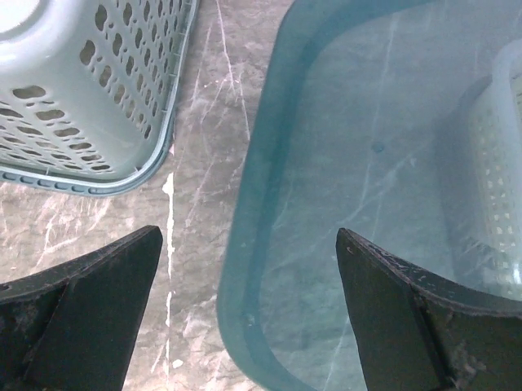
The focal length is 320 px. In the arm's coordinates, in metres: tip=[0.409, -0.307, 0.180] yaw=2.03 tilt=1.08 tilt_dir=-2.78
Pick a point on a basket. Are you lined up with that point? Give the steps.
Basket: pixel (91, 68)
Where the gripper would land if it went straight down: (233, 250)
Error right in the picture ≈ -0.093 m
Error up in the picture ≈ 0.094 m
Picture right, in the arm's axes = (cos(yaw), sin(yaw)) = (cos(2.03), sin(2.03)) = (-0.443, 0.896)
Picture up, in the arm's axes = (-sin(yaw), cos(yaw)) = (-0.896, -0.443)
Move = error right × picture right + error up × picture up = -0.093 × (-0.443, 0.896) + 0.094 × (-0.896, -0.443) = (-0.043, -0.125) m
New position = tip + move = (0.409, -0.307) + (-0.043, -0.125) = (0.366, -0.432) m
Distance to move = √((-0.043)² + (-0.125)²) = 0.132 m
Lined up (within 0.02 m)? 0.132 ≥ 0.02, so no
